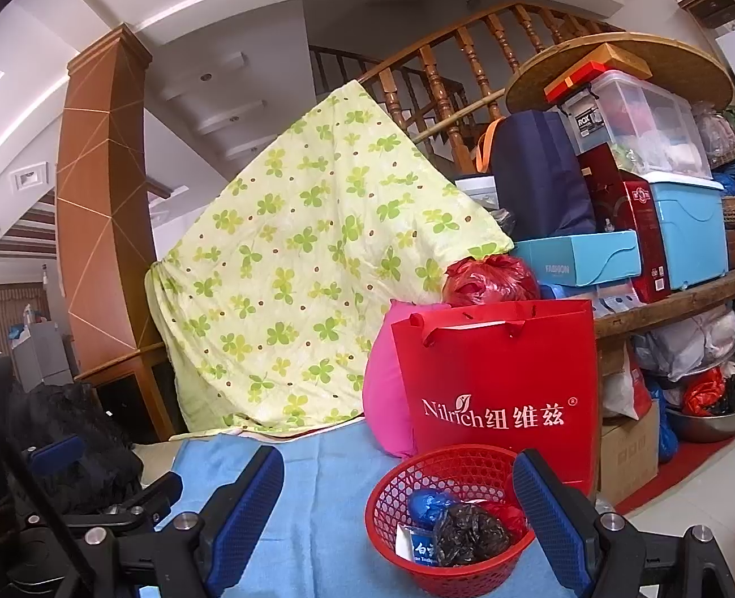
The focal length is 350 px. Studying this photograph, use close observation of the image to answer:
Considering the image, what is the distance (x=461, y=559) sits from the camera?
0.312 meters

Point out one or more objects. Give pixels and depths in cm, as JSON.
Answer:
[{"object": "blue plastic wad", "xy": [429, 507], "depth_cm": 41.3}, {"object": "light blue towel", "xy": [310, 532], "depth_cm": 52.4}, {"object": "crumpled black plastic bag", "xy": [469, 532], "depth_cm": 32.5}, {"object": "small white-and-blue packet", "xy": [418, 549], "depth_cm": 33.1}]

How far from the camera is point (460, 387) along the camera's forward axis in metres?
0.499

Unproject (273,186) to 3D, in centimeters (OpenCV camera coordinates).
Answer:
(-39.8, -48.3, 138.6)

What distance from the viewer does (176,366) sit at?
1.305 m

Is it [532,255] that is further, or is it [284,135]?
[284,135]

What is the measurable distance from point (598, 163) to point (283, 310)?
3.881 ft

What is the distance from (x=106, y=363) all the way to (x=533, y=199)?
1595 mm

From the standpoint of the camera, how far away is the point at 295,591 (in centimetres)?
37.6

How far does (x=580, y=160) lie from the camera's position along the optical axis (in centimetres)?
74.4

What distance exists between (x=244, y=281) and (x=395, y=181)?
704mm

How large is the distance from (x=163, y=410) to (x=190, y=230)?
77.1 cm

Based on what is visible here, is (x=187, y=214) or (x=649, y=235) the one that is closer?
(x=649, y=235)

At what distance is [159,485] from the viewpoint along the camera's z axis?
14.2 centimetres

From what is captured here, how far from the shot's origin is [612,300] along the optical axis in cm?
65.3

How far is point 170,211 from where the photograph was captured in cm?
417.6

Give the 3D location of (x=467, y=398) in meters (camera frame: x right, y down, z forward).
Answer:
(0.150, 0.148, 0.494)

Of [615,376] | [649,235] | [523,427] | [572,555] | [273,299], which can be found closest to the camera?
[572,555]
